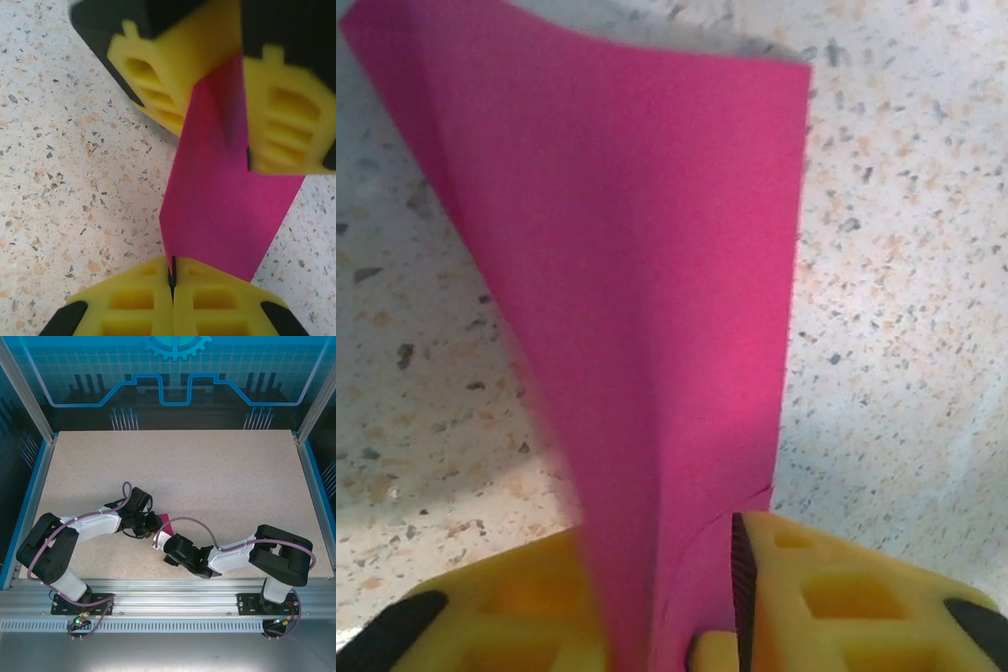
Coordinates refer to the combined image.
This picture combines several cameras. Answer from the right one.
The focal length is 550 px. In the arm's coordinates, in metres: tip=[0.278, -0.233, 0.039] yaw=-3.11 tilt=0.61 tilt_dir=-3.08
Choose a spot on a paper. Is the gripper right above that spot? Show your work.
Paper: pixel (661, 281)
Where the gripper would land: (618, 451)
Offset right in the image ≈ 0.012 m
Offset up in the image ≈ 0.035 m
Image right, in the arm's axes = (cos(yaw), sin(yaw)) = (cos(-3.11), sin(-3.11)) = (-1.000, -0.032)
Image up, in the arm's axes = (-sin(yaw), cos(yaw)) = (0.032, -1.000)
Move = offset right × image right + offset up × image up = 0.012 × (-1.000, -0.032) + 0.035 × (0.032, -1.000) = (-0.011, -0.035) m
Goal = tip + move = (0.278, -0.233) + (-0.011, -0.035) = (0.267, -0.268) m
Distance to move = √((-0.011)² + (-0.035)²) = 0.037 m
Lined up (within 0.02 m)? 0.037 ≥ 0.02, so no
